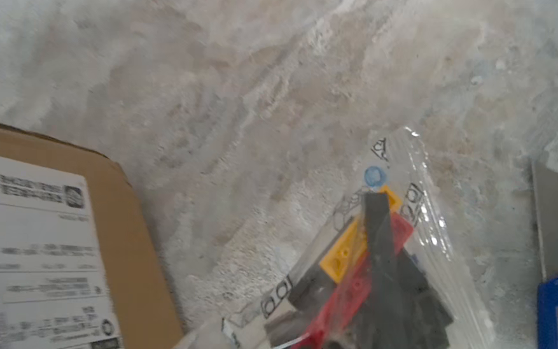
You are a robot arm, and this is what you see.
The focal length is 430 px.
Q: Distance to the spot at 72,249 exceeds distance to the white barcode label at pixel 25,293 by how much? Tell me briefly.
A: Estimated 3 cm.
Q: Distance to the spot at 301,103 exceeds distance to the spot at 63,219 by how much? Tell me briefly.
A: Estimated 6 cm.
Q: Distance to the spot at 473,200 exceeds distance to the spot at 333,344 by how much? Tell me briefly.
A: Estimated 15 cm.
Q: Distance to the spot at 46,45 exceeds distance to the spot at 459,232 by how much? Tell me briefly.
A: Estimated 13 cm.
